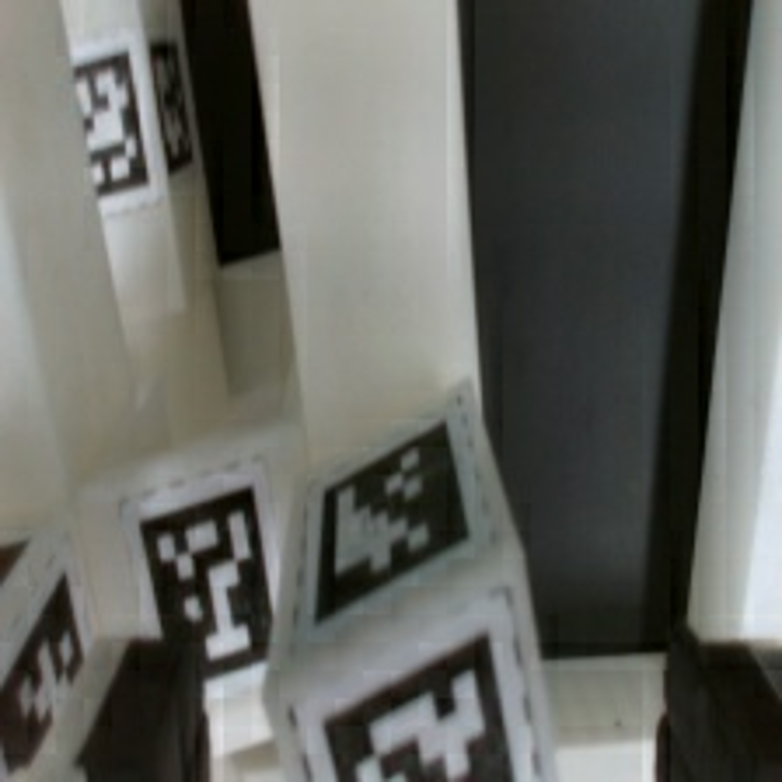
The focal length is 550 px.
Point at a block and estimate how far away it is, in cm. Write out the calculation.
Position in the image: (406, 647)
Endpoints: (278, 619), (526, 581)
Apparent size = √((526 − 278)² + (619 − 581)²) = 251 px
True size ≈ 2.9 cm
Distance = focal length × true size / apparent size = 550 × 2.9 / 251 = 6.4 cm
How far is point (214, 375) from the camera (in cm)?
17.6
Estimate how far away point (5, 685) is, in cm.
7.6
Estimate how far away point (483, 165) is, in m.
0.183
